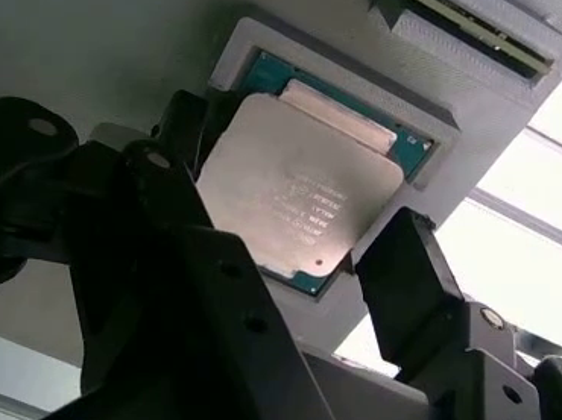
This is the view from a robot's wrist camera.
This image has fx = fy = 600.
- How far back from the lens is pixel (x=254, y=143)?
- 13.9 cm.
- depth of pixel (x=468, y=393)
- 9.1 cm.
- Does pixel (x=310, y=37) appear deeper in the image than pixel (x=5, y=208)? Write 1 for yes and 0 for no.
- 1
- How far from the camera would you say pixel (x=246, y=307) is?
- 8.0 cm.
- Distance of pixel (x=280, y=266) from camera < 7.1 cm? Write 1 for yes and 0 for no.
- 0
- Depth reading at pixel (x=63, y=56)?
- 14.3 cm.
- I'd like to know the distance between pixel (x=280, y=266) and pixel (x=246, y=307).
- 7.9 cm.
